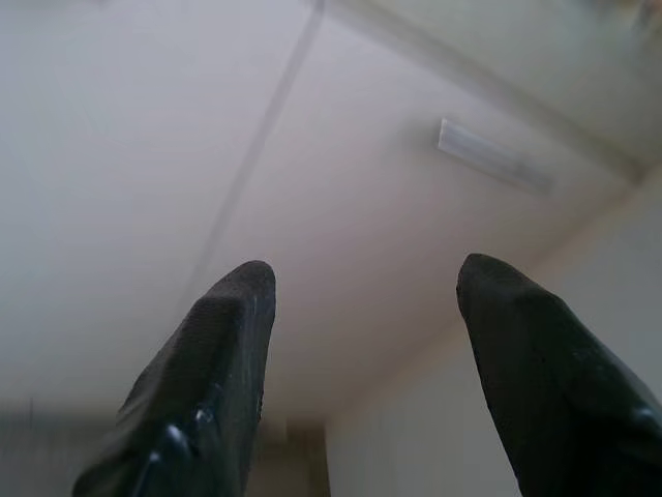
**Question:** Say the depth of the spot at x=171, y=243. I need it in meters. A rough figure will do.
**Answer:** roughly 0.47 meters

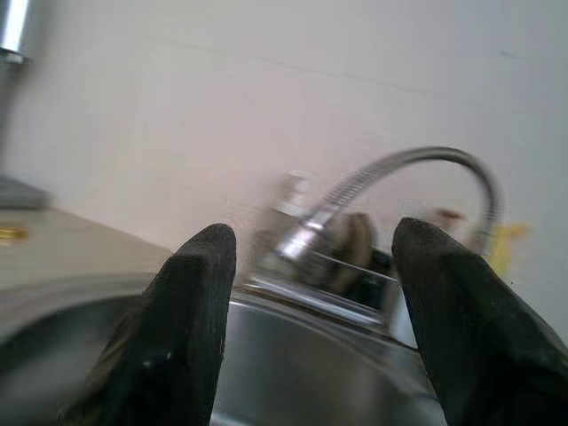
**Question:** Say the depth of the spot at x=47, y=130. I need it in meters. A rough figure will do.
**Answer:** roughly 0.81 meters

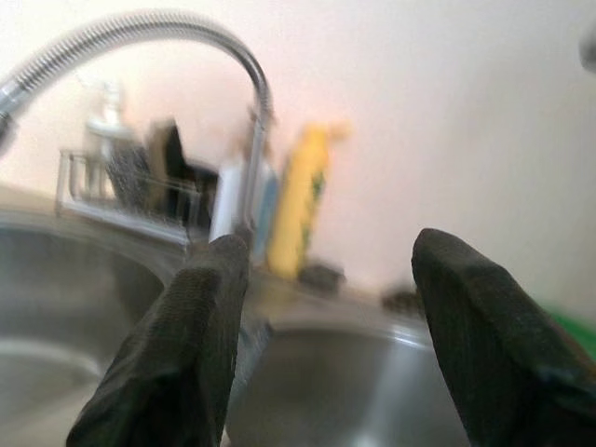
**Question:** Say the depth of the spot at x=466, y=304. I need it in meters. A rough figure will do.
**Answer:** roughly 0.07 meters

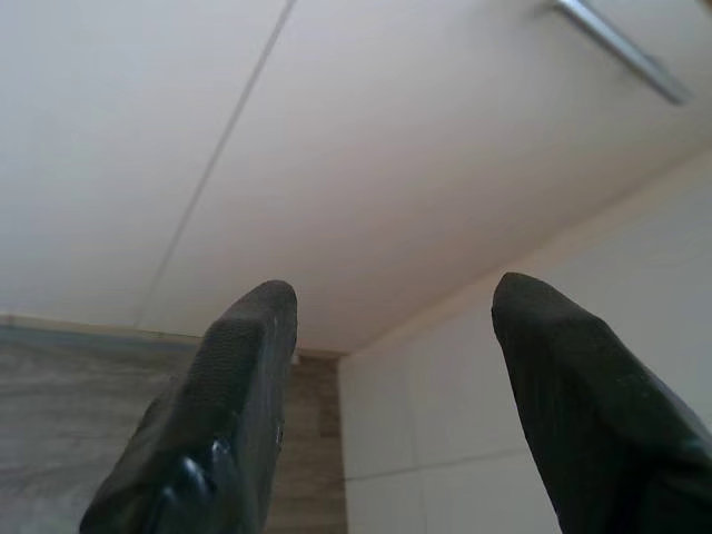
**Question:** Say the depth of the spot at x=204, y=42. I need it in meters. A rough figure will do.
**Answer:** roughly 0.31 meters

